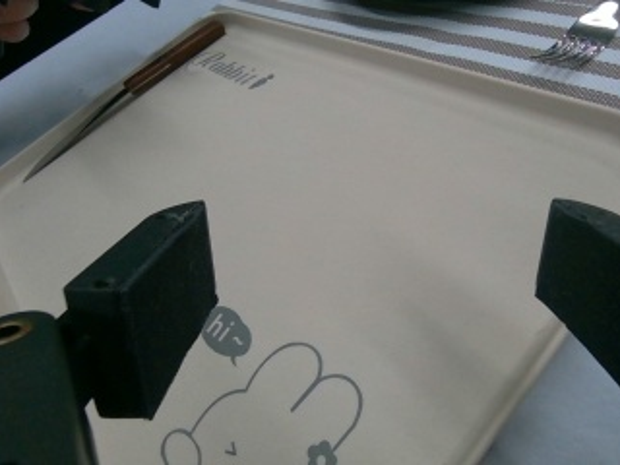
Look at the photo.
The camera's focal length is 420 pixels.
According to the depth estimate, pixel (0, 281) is 271 mm from the camera.
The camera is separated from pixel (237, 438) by 163 mm.
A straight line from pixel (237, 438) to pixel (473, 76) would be 207 mm long.
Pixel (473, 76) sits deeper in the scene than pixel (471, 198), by 33 mm.
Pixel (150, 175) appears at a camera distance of 288 mm.
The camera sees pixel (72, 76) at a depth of 438 mm.
